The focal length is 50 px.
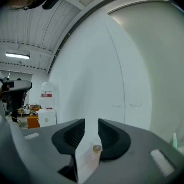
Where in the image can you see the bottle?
(96, 154)

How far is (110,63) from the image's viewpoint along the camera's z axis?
0.23 metres

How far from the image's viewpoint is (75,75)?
1.421ft

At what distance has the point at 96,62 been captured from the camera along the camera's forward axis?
0.29 m

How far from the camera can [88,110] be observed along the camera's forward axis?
30.3 centimetres

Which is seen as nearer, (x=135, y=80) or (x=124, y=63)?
(x=135, y=80)

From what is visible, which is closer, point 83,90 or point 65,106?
point 83,90

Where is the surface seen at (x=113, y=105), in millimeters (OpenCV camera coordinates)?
(88, 57, 212)

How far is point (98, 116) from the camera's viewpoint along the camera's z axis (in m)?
0.26

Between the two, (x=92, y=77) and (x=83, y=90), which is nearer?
(x=92, y=77)

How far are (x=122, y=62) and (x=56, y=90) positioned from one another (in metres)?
1.02

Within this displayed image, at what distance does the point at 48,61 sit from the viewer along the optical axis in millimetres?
2062

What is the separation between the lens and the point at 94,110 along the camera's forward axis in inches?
10.91

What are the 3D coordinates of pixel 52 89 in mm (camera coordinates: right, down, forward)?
(-677, -46, 822)

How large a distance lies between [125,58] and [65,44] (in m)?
1.62

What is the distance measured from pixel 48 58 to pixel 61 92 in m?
2.56

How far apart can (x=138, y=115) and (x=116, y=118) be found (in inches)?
3.38

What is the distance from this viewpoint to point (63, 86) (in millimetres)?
610
